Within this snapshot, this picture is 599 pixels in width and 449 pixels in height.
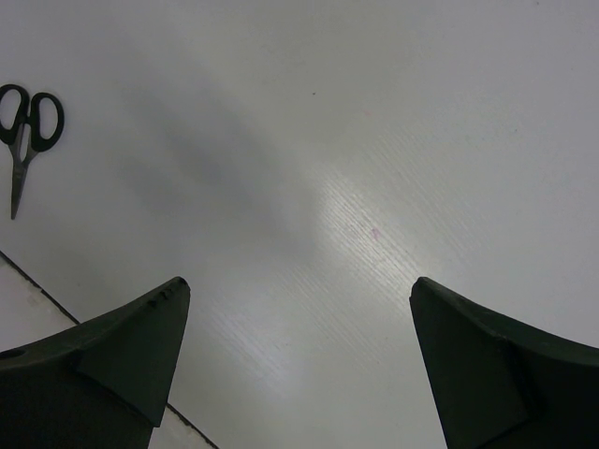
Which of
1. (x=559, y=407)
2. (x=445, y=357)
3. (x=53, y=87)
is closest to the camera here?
(x=559, y=407)

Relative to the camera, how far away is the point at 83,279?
33.8 cm

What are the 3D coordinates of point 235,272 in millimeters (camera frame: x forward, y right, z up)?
(345, -64, -43)

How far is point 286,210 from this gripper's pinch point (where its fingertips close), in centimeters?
19.6

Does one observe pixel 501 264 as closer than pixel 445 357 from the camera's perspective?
No

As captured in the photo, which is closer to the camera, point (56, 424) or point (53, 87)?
point (56, 424)

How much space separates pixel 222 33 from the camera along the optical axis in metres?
0.318

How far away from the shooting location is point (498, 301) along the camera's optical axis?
363 mm

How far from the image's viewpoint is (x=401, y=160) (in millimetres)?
341

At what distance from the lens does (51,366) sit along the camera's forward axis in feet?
0.220

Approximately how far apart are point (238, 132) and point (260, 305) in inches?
6.36

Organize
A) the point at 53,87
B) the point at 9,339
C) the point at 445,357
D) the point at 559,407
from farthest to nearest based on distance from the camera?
the point at 9,339
the point at 53,87
the point at 445,357
the point at 559,407

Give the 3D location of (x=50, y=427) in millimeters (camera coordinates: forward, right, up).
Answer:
(67, -46, -37)

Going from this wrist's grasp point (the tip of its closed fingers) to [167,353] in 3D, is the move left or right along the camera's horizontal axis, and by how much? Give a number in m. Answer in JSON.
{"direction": "left", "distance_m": 0.044}

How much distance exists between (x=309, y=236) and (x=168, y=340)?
0.749 ft

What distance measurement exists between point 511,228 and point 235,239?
0.870 ft

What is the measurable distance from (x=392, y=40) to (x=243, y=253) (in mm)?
235

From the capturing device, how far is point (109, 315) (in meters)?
0.100

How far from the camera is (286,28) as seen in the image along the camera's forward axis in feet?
1.051

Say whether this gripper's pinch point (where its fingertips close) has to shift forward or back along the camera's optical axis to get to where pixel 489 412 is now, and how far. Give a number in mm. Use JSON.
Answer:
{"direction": "back", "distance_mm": 61}

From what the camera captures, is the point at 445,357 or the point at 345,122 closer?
the point at 445,357

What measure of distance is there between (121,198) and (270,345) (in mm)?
195

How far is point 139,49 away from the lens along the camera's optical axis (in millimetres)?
316

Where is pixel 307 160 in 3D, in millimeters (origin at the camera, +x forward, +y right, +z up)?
(336, 3, 61)

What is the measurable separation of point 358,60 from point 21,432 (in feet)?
1.107

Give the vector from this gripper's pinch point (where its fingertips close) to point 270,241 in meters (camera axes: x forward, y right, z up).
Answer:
(0.194, -0.029, 0.010)

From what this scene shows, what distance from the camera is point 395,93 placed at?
0.333 meters
